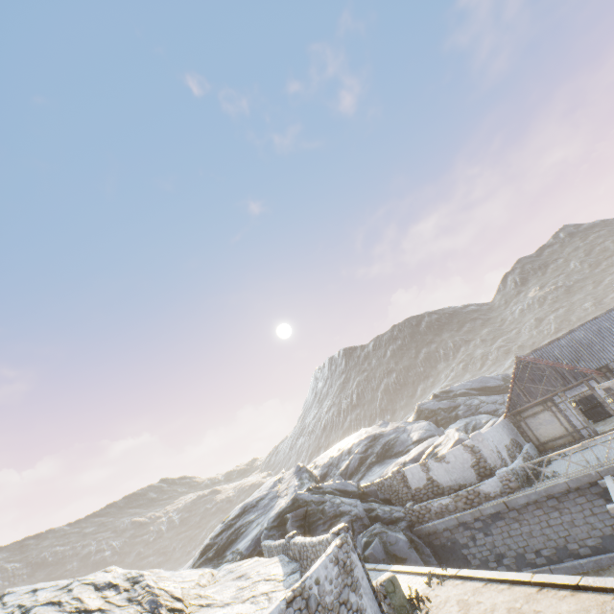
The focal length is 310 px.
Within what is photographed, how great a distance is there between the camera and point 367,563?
55.2 feet

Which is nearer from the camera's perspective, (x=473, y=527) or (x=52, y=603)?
(x=52, y=603)

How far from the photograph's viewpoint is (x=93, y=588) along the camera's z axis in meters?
13.0

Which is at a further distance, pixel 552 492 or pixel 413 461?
pixel 413 461

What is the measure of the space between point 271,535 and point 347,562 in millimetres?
12662

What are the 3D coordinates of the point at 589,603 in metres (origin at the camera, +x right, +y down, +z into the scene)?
(6.86, 7.21, 7.45)

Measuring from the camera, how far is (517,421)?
2130 centimetres

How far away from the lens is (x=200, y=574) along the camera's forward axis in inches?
747

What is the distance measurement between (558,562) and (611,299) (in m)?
80.9

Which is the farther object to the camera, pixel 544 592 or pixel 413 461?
pixel 413 461

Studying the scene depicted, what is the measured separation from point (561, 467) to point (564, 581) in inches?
434

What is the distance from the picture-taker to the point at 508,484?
16.5 metres

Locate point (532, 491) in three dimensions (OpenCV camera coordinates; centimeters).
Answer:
(1153, 942, 1566)

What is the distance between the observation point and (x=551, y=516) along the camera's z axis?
15172 mm

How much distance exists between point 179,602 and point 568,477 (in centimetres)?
1852

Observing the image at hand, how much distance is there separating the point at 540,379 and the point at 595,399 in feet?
17.7

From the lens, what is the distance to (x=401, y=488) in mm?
20875

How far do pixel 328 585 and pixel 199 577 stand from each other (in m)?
13.9

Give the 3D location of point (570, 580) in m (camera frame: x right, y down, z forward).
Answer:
(7.10, 7.38, 8.27)

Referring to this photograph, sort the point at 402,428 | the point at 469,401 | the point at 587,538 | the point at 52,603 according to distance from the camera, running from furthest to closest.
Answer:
the point at 469,401 > the point at 402,428 > the point at 587,538 > the point at 52,603

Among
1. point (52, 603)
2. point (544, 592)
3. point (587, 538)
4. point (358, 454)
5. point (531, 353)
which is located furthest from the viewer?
point (358, 454)

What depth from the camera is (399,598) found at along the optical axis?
35.2 ft

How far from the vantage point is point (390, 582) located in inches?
430
